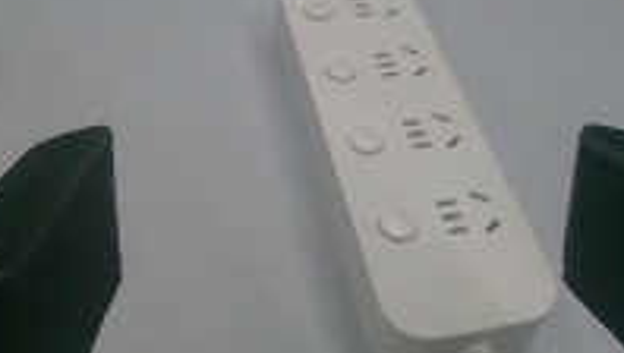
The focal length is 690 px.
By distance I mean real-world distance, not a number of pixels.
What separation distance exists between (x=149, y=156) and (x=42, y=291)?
24.4cm

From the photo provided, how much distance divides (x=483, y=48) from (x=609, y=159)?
29.6cm

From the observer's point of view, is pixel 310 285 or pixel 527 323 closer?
pixel 527 323

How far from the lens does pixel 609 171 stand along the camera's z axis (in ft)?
0.301

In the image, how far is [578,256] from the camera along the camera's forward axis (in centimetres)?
10.0

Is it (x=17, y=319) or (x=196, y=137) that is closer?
(x=17, y=319)

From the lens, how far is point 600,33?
1.285 ft

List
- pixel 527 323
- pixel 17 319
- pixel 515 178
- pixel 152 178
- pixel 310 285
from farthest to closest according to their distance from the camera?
pixel 515 178 > pixel 152 178 > pixel 310 285 > pixel 527 323 > pixel 17 319

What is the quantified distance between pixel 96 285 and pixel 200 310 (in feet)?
0.609

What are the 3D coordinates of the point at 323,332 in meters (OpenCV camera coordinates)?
(0.004, 0.059, 0.269)

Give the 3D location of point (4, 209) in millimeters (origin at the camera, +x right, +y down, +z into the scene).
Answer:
(-34, 4, 74)

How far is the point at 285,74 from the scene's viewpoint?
1.150 feet

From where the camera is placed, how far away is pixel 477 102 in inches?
13.78

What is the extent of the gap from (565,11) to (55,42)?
28.7 cm

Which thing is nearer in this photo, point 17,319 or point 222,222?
point 17,319

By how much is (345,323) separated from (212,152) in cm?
9.9

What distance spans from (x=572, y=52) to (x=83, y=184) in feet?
1.145

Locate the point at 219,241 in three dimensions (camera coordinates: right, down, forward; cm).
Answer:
(-3.9, 2.7, 28.7)

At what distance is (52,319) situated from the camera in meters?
0.073

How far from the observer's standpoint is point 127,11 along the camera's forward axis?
1.200ft

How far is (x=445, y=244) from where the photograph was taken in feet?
0.853

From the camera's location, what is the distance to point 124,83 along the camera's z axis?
33.4 cm

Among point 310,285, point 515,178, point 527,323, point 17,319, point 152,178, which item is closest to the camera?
point 17,319
